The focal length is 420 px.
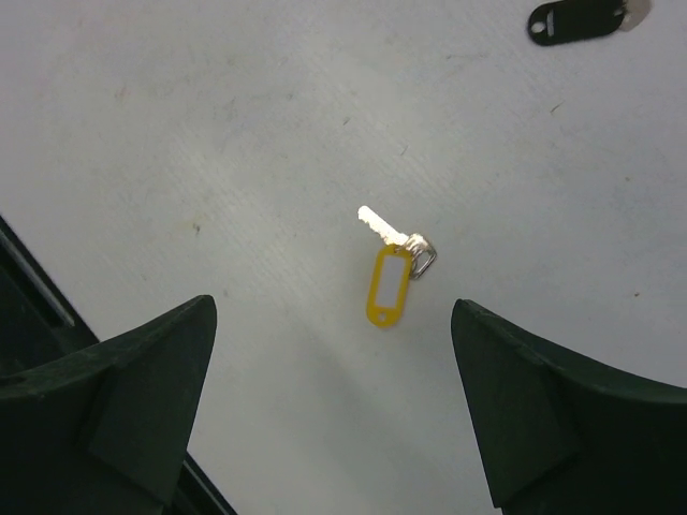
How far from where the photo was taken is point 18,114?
0.29 m

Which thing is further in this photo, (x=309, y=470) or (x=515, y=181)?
(x=309, y=470)

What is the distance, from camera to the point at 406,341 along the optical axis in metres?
0.26

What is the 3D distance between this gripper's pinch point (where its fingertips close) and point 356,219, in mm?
114

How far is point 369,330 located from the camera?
0.847ft

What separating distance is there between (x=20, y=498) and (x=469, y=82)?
0.830 feet

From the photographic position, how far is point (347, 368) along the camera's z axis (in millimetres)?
262

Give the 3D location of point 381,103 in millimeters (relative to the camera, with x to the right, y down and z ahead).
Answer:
(24, -90, 248)

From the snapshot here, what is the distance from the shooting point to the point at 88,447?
7.5 cm

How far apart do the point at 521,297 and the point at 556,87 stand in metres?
0.12

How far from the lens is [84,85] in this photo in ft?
0.91

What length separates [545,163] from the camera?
0.774ft

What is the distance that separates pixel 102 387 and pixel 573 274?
0.780ft

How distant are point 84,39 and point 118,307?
0.18 m

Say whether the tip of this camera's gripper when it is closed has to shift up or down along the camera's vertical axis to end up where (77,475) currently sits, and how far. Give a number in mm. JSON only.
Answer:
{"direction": "down", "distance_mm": 19}

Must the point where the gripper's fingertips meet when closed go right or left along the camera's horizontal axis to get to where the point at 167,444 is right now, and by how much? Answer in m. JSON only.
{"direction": "left", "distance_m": 0.042}

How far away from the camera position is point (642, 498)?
6.2 cm

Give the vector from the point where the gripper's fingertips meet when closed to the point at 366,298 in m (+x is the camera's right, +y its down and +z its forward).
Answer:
(0.018, 0.007, 0.108)

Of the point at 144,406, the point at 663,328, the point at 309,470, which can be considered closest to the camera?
the point at 144,406

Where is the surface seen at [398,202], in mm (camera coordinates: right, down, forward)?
(34, -32, 250)

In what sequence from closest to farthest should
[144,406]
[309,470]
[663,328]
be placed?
[144,406]
[663,328]
[309,470]

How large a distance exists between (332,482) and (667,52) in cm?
31.4

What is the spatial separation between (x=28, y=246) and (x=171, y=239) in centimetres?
11.0

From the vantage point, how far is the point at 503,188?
0.788 ft

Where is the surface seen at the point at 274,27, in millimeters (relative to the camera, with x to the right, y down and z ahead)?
(-41, -139, 254)

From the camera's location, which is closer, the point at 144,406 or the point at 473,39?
the point at 144,406
